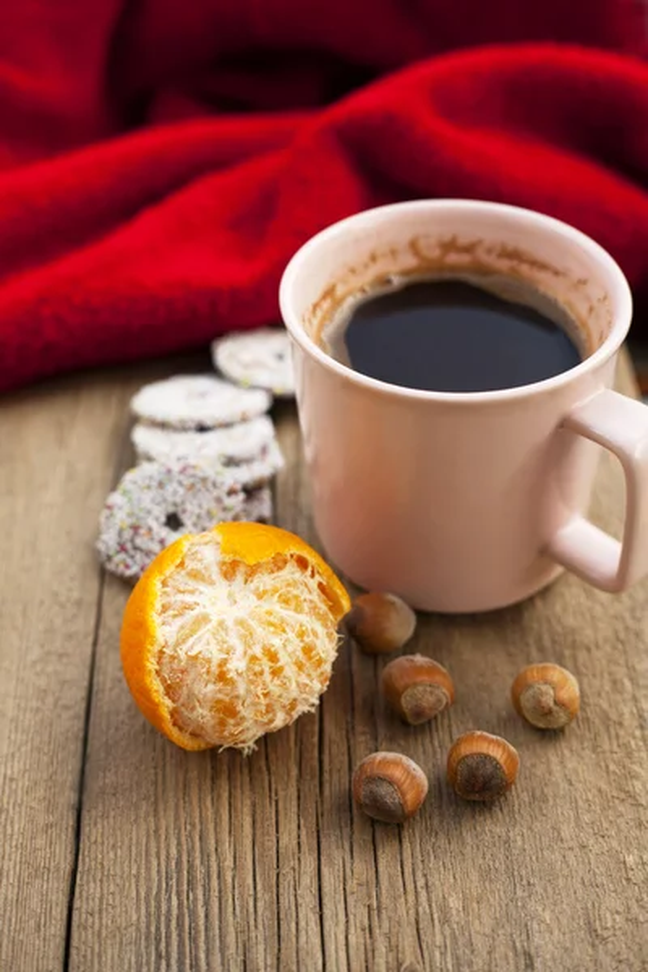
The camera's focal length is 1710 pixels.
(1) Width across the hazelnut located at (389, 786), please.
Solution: From the image, the width of the hazelnut located at (389, 786) is estimated at 1.7 centimeters.
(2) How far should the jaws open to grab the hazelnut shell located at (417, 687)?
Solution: A grasp on the hazelnut shell located at (417, 687) requires a jaw opening of about 1.8 centimeters.
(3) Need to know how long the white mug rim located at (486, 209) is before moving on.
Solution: Taking its longest dimension, the white mug rim located at (486, 209) measures about 8.6 centimeters.
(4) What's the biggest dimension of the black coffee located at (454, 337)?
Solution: The physical length of the black coffee located at (454, 337) comes to roughly 6.6 centimeters.
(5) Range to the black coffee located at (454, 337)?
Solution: Seen from the camera, the black coffee located at (454, 337) lies at a depth of 45.4 centimeters.
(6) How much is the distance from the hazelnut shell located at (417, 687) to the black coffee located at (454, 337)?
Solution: Measured in 3D, the distance from the hazelnut shell located at (417, 687) to the black coffee located at (454, 337) is 9.7 centimeters.
